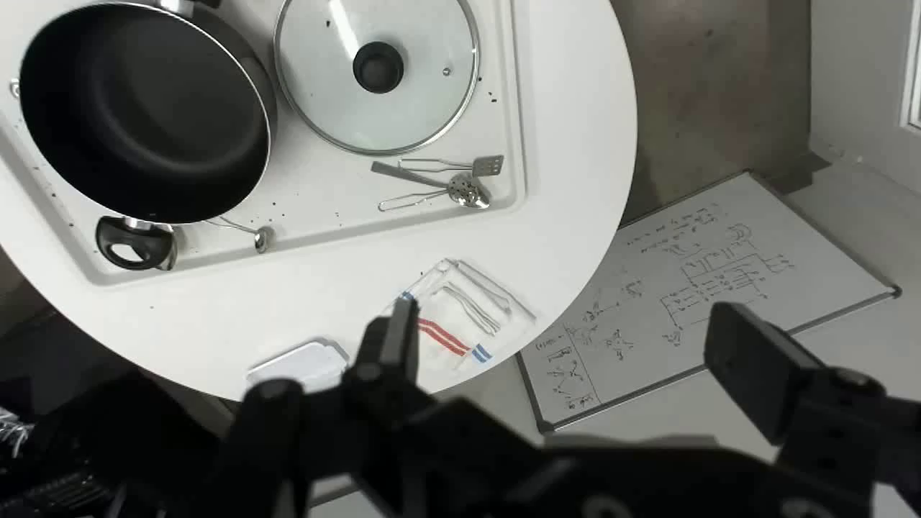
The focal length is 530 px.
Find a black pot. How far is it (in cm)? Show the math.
Pixel: (148, 94)
Endpoints: (57, 172), (255, 53)
Size in the image = sqrt((255 - 57)^2 + (172 - 53)^2) = 231 px
Actual size ≈ 25.1 cm
Distance from the camera = focal length * actual size / size in the image = 530 * 25.1 / 231 = 57.6 cm
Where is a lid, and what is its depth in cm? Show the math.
Pixel: (375, 56)
Endpoints: (279, 77), (476, 77)
Size in the image = 476 - 279 = 197 px
Actual size ≈ 24.2 cm
Distance from the camera = focal length * actual size / size in the image = 530 * 24.2 / 197 = 65.1 cm
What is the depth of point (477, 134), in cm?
70.6
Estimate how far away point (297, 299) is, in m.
0.817
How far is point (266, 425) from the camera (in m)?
0.099
